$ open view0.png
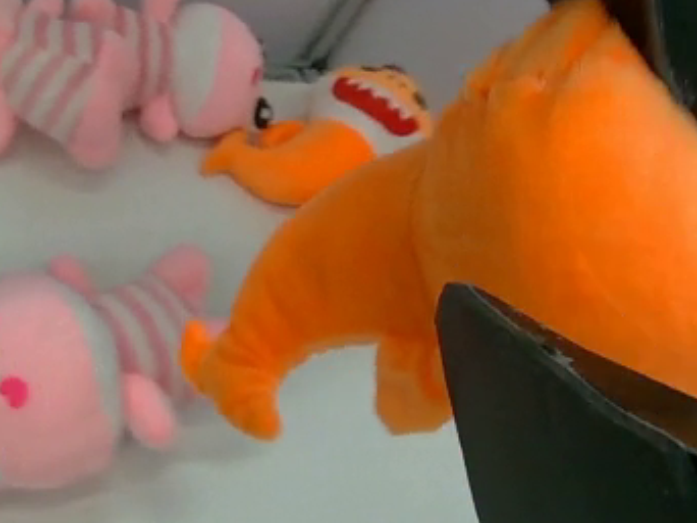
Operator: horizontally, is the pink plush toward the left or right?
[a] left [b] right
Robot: a
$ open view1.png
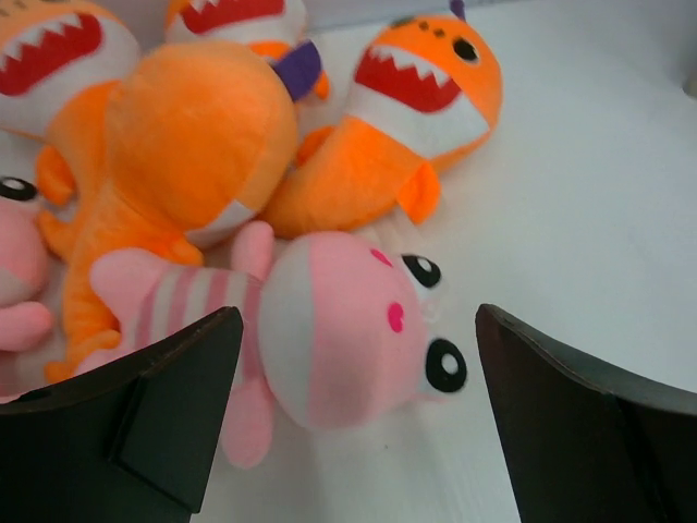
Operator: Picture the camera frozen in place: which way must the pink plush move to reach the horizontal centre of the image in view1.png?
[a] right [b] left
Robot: a
